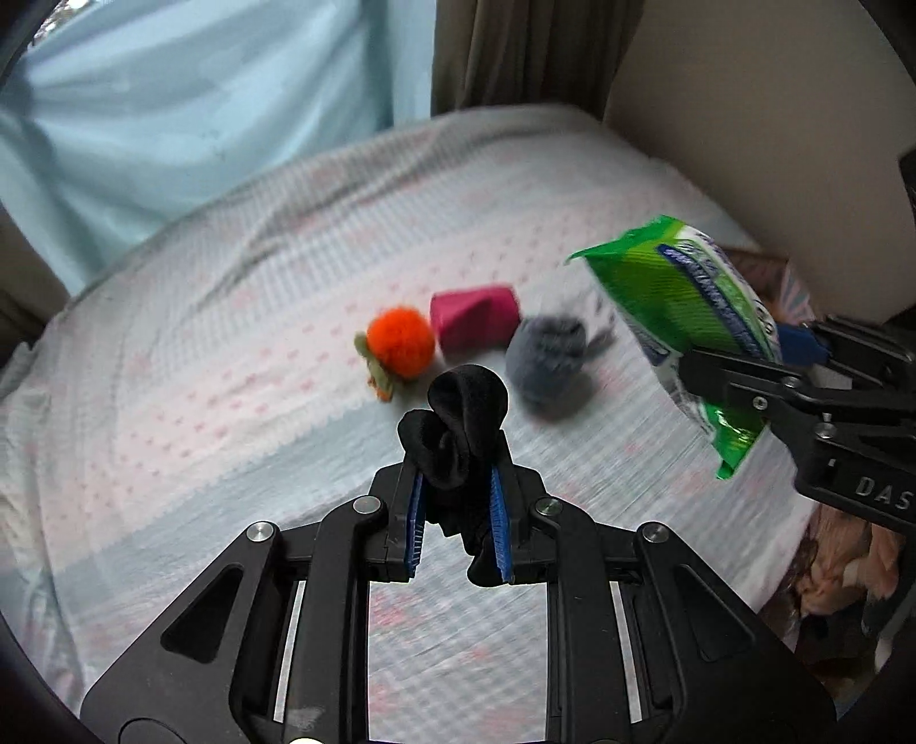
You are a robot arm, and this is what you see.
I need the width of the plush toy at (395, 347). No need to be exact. 0.08m.
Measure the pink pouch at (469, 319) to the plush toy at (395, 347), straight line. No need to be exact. 0.09m.
